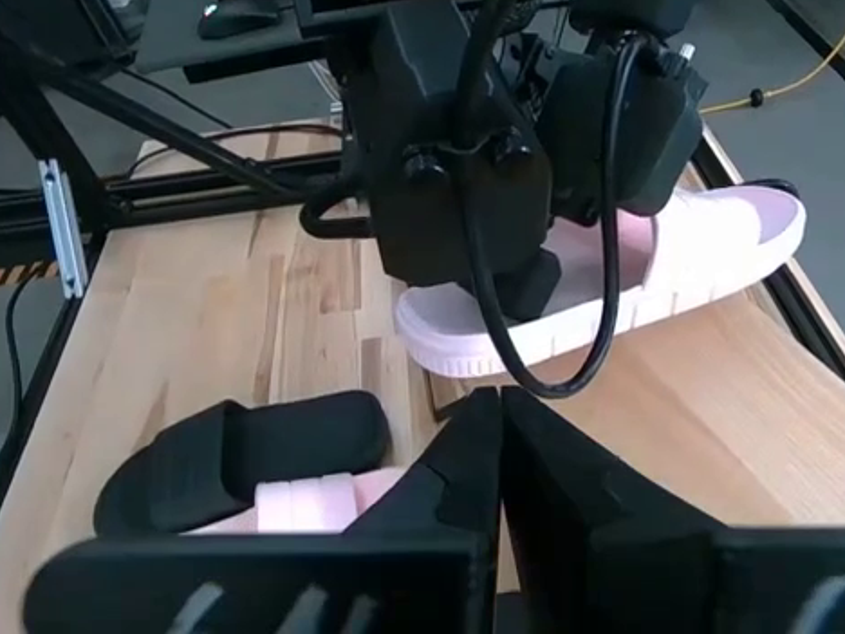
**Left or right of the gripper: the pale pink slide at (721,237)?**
Right.

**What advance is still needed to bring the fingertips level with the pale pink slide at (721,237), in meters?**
0.234 meters.

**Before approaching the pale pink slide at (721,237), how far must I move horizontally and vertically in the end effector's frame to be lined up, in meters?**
Right: 0.145 meters / down: 0.022 meters.

